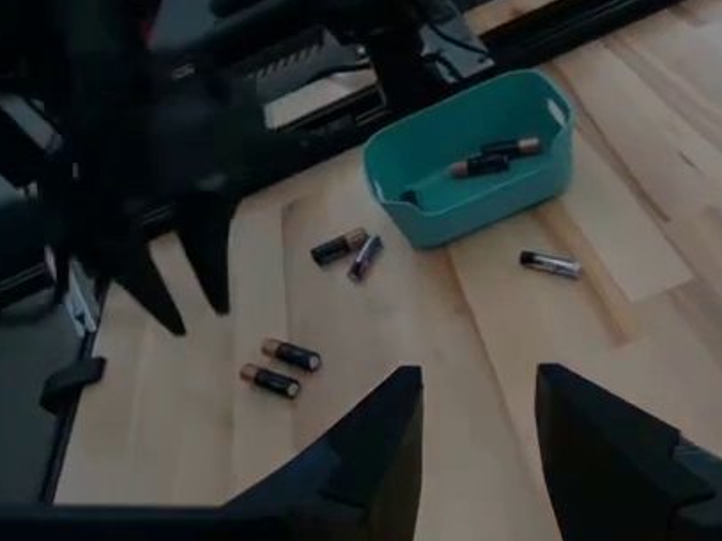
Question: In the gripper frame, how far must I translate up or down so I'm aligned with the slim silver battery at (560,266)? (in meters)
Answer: 0.065 down

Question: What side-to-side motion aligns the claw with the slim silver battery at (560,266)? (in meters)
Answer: 0.083 right

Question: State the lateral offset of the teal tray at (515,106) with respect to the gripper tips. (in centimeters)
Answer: 6.9 right

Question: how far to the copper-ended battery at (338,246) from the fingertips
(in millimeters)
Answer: 376

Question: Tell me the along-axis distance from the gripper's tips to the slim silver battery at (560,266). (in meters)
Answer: 0.266

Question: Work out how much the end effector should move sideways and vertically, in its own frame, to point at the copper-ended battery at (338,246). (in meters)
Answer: 0.076 left, then 0.080 down

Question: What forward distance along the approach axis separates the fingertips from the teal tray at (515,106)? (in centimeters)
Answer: 39.4

